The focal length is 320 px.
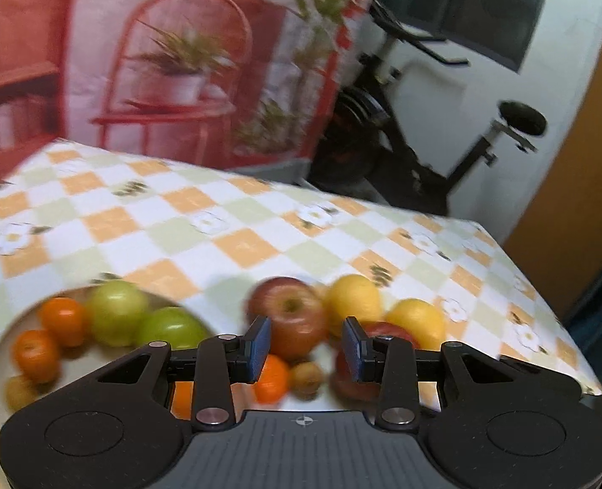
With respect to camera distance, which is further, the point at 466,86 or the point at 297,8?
the point at 466,86

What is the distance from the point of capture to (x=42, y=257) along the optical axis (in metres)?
0.23

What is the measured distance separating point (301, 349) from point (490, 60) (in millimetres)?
1505

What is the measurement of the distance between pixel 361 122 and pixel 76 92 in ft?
3.58

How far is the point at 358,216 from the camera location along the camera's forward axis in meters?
0.48

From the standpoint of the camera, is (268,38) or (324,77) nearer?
(268,38)

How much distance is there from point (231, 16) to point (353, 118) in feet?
2.43

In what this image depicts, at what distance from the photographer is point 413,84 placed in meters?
1.34

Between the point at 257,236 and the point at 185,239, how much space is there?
0.09 m

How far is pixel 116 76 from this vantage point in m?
0.57

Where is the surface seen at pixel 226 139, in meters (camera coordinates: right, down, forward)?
(-0.247, -0.345, 0.979)

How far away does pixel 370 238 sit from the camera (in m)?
0.43

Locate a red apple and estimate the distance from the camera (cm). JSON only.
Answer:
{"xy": [290, 316], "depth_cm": 21.8}

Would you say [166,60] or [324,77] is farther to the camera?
[324,77]

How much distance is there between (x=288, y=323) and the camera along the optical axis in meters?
0.21

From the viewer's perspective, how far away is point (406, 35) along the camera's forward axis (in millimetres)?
880

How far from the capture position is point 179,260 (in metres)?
0.30

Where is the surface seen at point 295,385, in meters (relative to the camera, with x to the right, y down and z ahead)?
(-0.004, 0.102, 0.212)
